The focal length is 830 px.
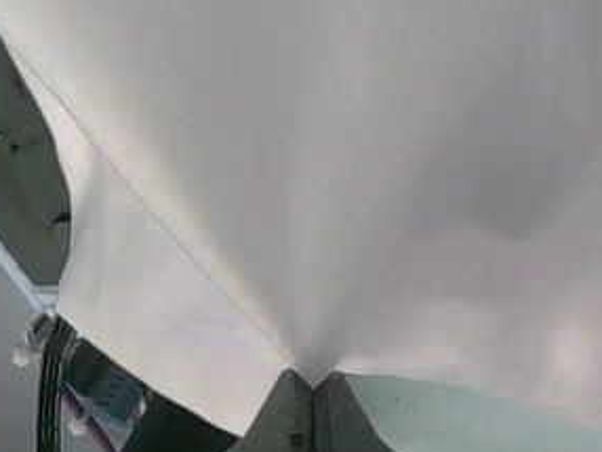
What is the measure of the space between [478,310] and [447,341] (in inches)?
0.50

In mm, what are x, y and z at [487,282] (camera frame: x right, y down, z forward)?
(47, 14, 205)

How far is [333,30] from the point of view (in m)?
0.18

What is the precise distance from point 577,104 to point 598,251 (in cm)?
3.9

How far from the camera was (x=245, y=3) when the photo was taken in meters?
0.18

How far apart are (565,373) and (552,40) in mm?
90

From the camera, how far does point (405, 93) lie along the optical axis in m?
0.18

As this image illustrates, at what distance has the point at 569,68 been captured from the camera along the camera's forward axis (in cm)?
17.1

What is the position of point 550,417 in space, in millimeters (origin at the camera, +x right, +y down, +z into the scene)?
(82, 63, 264)

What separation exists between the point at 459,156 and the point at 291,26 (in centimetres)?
4.7

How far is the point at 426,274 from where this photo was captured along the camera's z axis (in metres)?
0.20

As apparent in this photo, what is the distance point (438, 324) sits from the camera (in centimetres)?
21.3

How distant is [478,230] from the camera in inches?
7.79

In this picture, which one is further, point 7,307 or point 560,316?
point 7,307

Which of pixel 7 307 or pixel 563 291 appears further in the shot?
pixel 7 307

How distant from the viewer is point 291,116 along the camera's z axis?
193 millimetres

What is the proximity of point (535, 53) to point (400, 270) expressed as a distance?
62 mm

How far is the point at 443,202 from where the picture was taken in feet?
0.64

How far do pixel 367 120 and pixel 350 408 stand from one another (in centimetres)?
8.8

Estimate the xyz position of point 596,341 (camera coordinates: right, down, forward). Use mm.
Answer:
(75, 29, 206)
